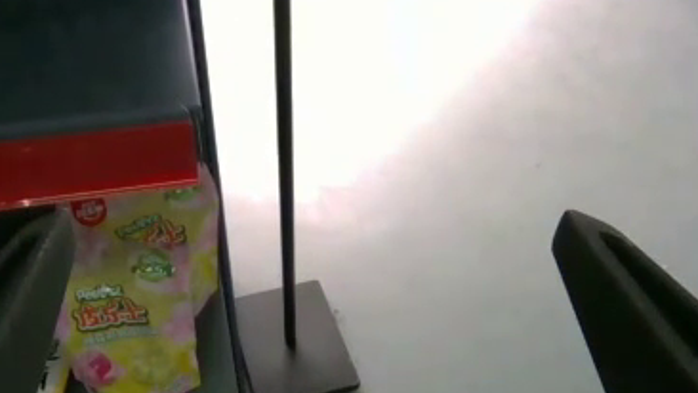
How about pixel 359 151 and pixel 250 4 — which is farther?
pixel 250 4

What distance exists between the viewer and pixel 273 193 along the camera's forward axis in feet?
5.616

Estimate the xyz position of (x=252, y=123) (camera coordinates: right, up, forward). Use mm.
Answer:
(-298, 221, 1916)

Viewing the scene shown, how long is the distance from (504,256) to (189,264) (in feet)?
3.745

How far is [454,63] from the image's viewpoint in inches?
85.77

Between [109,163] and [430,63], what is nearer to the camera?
[109,163]

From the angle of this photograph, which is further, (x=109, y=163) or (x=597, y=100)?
(x=597, y=100)

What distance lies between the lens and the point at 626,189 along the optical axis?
184.2cm

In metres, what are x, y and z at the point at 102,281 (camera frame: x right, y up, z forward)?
(-0.240, -0.082, 0.579)

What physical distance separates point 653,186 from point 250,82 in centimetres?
121.7

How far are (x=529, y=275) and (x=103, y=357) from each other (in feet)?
3.846

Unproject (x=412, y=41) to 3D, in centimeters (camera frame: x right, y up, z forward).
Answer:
(20.9, 52.8, 226.1)

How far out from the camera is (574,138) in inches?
77.75

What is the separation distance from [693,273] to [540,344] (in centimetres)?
50.0

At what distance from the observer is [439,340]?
4.601 ft

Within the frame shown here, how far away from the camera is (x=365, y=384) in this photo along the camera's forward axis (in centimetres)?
130.4

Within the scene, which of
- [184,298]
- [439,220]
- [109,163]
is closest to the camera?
[109,163]

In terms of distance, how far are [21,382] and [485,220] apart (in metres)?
1.646

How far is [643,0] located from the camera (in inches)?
100.63

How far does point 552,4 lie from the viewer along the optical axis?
248.7 cm

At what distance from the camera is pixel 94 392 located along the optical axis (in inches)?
25.29

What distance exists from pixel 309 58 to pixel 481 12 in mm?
686

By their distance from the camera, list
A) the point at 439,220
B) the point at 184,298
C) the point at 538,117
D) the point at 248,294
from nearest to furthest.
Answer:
the point at 184,298
the point at 248,294
the point at 439,220
the point at 538,117
